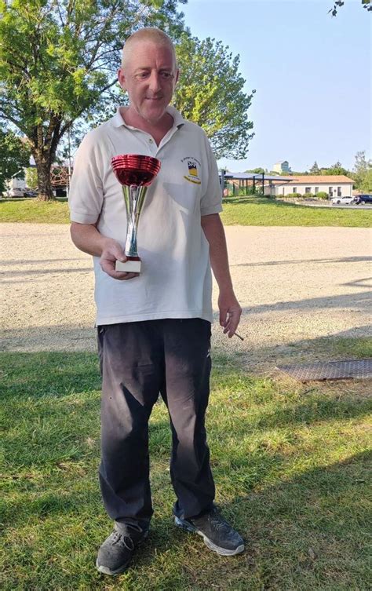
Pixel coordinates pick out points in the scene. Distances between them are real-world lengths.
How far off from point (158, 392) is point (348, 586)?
1.08 m

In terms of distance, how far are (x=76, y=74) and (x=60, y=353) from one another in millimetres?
22080

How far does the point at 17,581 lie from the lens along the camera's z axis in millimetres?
2436

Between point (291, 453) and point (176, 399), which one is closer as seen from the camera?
point (176, 399)

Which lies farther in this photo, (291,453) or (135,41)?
(291,453)

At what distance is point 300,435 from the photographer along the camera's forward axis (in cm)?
386

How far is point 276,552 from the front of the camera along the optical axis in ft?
8.63

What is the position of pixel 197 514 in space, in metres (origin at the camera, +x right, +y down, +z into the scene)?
(0.05, 0.96, 2.65)

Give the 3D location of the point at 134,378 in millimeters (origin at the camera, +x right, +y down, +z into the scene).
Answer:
(-206, 334, 2432)

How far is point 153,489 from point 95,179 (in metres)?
1.70

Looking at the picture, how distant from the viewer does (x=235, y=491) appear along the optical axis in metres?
3.14

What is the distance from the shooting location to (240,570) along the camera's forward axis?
2.53m

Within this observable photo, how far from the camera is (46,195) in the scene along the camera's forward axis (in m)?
31.2

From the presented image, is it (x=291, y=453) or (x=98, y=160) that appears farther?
(x=291, y=453)

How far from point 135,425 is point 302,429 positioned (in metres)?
1.79

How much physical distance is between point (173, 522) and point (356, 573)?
86 cm

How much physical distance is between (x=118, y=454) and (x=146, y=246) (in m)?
0.86

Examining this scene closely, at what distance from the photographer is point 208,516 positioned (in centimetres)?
268

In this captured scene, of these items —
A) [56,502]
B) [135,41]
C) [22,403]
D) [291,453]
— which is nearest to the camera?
[135,41]

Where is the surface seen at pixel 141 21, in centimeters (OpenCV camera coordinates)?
(-210, -1296, 2867)

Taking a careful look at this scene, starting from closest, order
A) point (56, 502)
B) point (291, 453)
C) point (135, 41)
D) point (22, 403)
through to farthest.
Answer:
point (135, 41) → point (56, 502) → point (291, 453) → point (22, 403)

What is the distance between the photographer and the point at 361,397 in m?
4.54

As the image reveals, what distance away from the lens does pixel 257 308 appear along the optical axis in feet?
27.3
